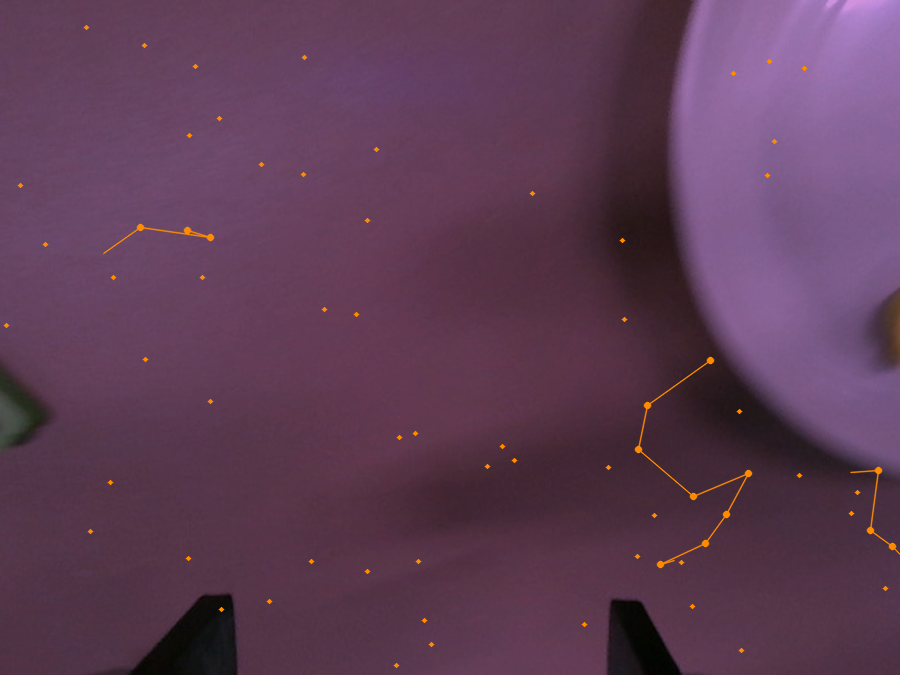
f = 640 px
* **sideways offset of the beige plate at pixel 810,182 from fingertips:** 4.2 inches to the right
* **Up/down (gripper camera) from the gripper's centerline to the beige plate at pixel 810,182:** up
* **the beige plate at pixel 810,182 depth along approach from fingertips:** 1.0 inches
